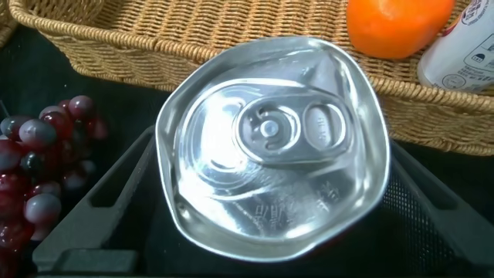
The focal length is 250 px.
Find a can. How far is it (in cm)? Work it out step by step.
Pixel: (273, 141)
Edges: (162, 181), (382, 118)
Apparent size = sqrt((382 - 162)**2 + (181 - 118)**2) = 229 px
True size ~ 8.2 cm
Depth = focal length * true size / apparent size = 250 * 8.2 / 229 = 9.0 cm
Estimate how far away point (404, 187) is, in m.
0.088
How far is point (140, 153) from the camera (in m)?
0.099
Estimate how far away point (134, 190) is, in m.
0.083
